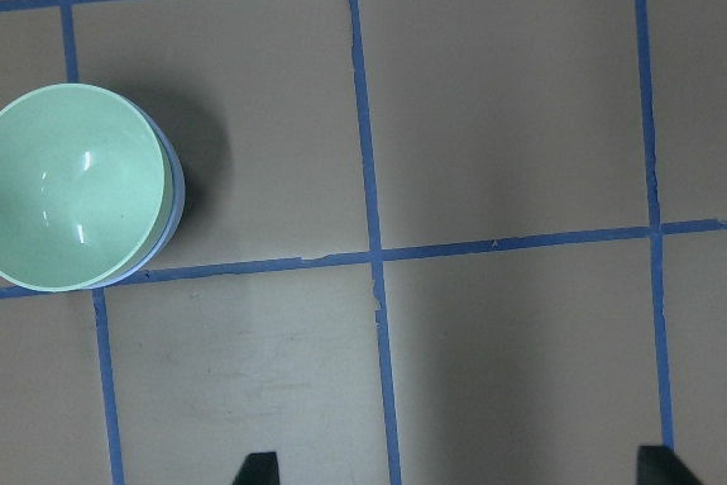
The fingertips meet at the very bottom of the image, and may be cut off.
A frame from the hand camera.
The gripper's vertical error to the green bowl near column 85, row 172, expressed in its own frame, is 85 millimeters up.
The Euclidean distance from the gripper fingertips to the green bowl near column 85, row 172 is 447 millimeters.
